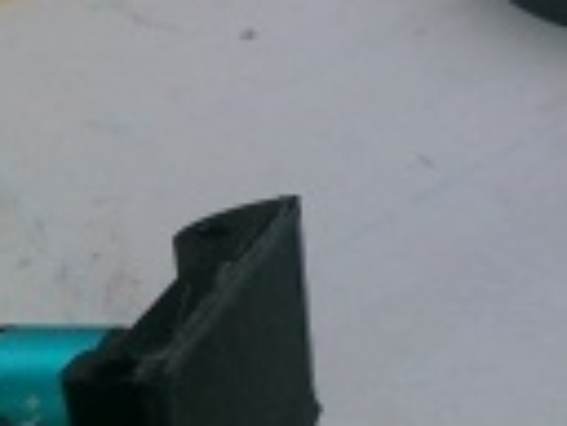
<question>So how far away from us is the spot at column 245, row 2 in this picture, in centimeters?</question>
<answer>The camera is 35.6 centimeters from the spot at column 245, row 2.</answer>
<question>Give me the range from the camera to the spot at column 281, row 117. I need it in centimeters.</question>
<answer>29.2 centimeters from the camera.</answer>
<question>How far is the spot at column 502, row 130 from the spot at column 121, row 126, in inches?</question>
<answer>4.5 inches</answer>
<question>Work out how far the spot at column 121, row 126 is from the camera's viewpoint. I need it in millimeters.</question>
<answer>Around 306 millimeters.</answer>
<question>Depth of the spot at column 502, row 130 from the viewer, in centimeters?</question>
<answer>Somewhere near 26.1 centimeters.</answer>
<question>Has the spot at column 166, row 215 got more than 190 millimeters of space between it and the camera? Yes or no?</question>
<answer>yes</answer>
